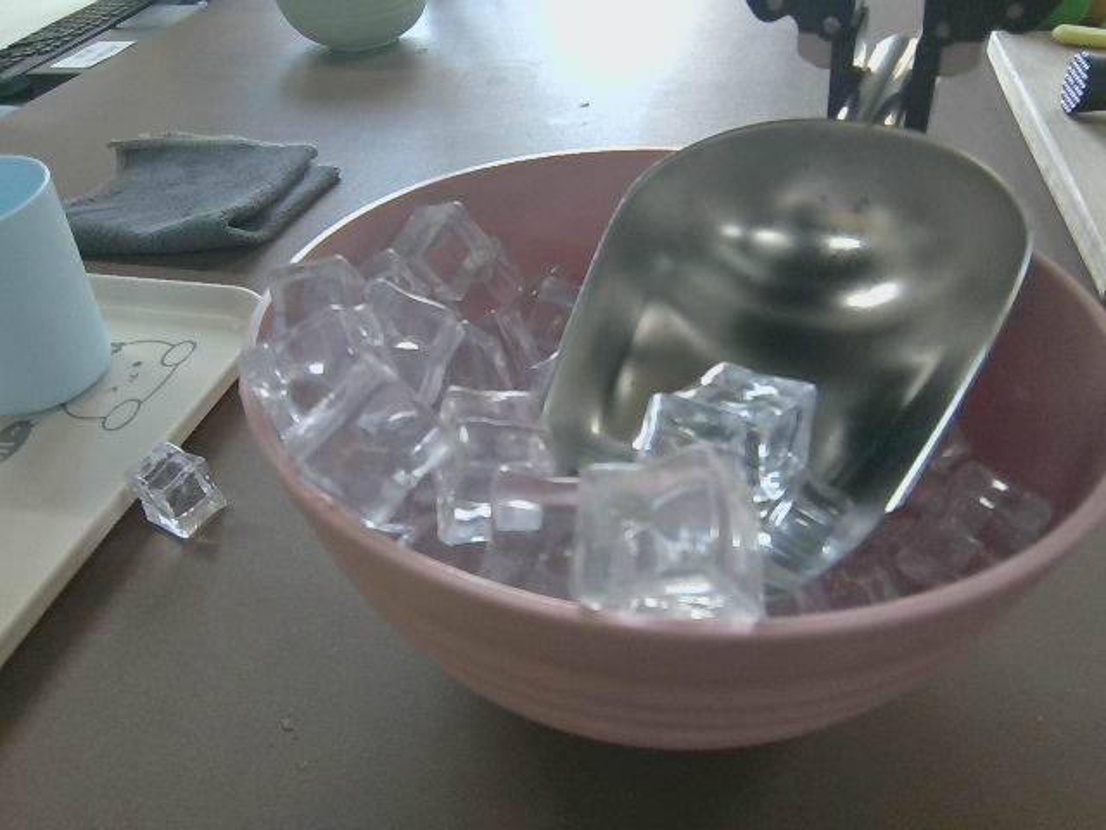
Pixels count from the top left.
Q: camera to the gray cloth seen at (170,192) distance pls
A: 471 mm
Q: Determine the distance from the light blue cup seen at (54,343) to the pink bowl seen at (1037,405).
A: 343 mm
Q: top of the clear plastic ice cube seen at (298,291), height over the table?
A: 107 mm
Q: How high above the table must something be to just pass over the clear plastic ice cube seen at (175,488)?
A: 22 mm
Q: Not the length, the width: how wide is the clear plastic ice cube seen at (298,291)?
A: 13 mm
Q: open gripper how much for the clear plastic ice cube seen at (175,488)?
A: 29 mm
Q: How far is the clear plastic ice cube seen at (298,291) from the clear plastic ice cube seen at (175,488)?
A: 111 mm
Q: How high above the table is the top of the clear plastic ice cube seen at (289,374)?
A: 104 mm
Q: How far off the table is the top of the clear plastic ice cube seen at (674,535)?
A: 106 mm
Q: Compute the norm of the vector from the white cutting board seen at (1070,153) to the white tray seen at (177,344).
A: 460 mm
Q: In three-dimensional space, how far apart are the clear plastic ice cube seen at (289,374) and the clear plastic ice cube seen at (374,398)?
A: 19 mm
